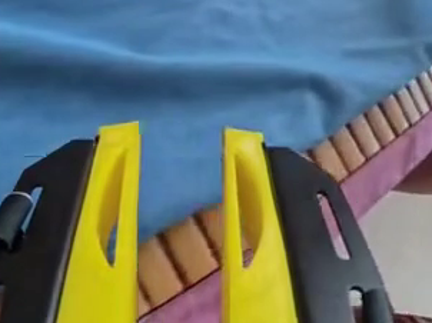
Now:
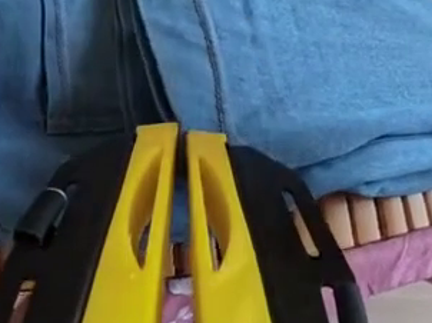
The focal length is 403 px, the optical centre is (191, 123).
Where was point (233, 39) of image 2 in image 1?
moved
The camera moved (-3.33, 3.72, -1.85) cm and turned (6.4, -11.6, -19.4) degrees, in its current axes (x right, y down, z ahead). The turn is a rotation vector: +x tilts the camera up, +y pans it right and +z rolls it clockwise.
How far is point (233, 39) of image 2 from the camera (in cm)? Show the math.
In image 1: it moved, so can't triangulate
Estimated depth ≈ 26.7 cm
